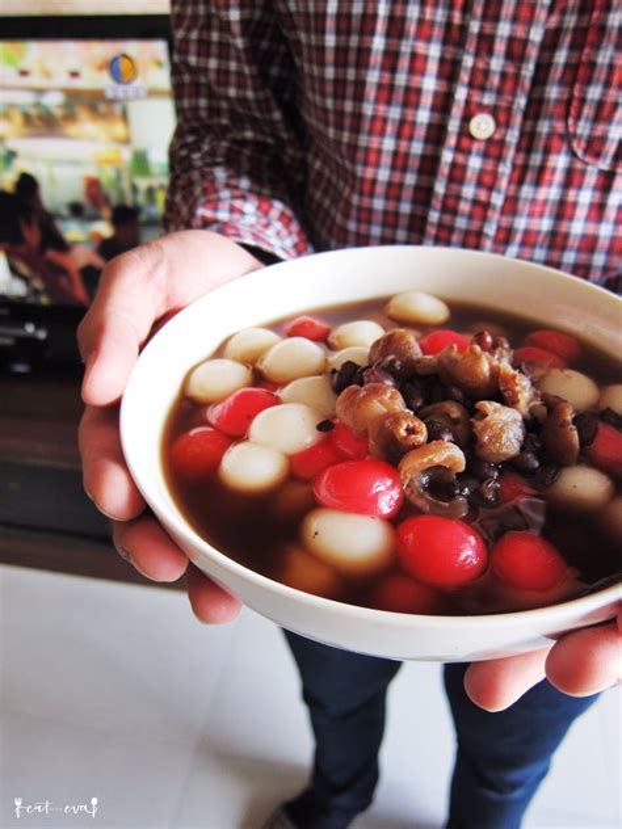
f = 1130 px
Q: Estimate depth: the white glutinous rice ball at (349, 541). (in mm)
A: 271 mm
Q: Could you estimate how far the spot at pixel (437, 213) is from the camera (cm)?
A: 35.4 cm
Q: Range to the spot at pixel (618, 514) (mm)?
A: 275 mm
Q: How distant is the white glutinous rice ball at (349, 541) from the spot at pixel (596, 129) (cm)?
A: 14.8 cm
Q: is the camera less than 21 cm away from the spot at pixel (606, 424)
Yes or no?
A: no
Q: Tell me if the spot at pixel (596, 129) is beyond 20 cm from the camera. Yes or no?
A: yes
